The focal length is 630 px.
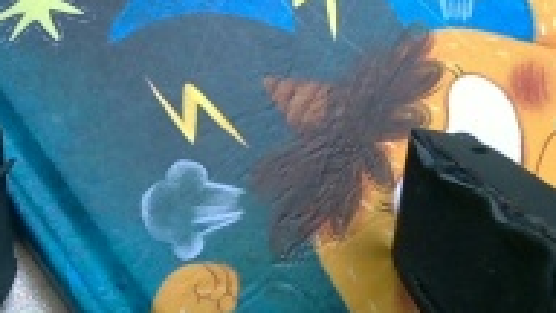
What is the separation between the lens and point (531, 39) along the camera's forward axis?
156mm

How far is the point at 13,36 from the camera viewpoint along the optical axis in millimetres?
101

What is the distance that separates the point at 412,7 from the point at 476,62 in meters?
0.018

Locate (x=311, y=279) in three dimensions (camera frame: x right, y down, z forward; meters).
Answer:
(0.005, 0.020, 0.102)

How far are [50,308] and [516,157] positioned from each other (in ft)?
0.314

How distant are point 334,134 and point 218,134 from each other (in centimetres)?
2.2

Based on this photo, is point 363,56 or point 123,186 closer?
point 123,186

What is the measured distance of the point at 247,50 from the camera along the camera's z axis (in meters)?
0.120

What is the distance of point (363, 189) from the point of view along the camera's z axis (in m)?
0.114

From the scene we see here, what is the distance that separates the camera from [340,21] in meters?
0.135

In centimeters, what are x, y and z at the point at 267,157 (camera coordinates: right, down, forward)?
(-0.2, 0.0, 10.9)

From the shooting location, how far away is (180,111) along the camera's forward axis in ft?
0.352

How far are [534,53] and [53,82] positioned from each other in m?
0.108

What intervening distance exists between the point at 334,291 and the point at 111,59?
5.4 centimetres

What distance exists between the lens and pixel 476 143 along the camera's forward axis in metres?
0.102

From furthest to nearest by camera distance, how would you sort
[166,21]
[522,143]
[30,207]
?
[522,143] > [166,21] > [30,207]

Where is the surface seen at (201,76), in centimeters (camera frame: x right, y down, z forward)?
(-1.4, -1.4, 11.3)

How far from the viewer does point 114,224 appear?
0.093m

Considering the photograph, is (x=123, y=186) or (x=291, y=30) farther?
(x=291, y=30)

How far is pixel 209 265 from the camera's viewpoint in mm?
96

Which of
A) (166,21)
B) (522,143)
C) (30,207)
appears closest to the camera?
(30,207)

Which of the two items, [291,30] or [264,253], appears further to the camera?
[291,30]

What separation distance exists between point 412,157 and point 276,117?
0.026 metres
